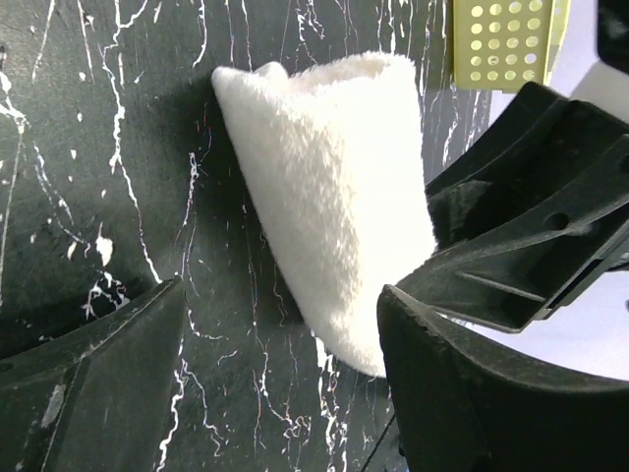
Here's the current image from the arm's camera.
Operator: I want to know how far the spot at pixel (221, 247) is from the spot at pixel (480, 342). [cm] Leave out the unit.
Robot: 11.4
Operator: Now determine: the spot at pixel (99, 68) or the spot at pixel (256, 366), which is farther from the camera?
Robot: spot at pixel (256, 366)
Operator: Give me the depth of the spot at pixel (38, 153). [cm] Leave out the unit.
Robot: 10.7
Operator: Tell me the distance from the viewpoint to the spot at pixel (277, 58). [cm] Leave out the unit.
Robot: 19.1
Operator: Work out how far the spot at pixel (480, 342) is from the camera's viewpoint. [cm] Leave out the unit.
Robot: 9.4
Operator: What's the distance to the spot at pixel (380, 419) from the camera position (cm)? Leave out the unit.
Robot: 43.1
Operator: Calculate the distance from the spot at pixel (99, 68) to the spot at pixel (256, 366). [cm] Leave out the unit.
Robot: 15.4
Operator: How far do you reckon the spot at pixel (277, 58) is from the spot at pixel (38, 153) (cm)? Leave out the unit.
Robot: 11.6
